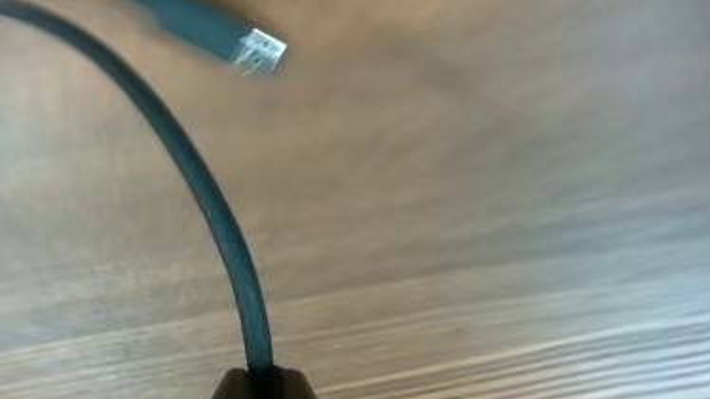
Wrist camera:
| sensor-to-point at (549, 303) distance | 232 mm |
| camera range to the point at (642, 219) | 228 mm |
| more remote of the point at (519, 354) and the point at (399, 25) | the point at (519, 354) |
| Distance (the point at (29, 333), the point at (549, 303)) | 184 mm |
